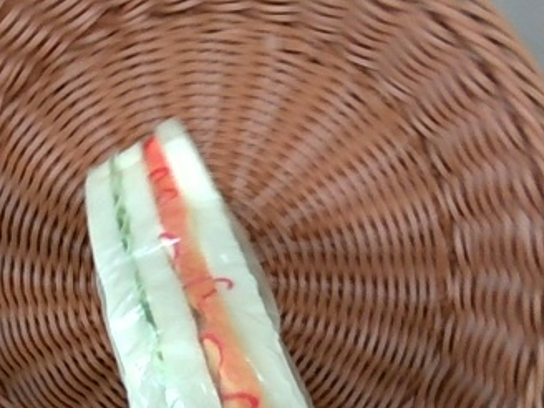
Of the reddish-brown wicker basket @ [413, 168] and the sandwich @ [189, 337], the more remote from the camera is the reddish-brown wicker basket.
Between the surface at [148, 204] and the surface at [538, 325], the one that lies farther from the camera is the surface at [538, 325].
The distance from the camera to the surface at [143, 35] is 27.6cm.
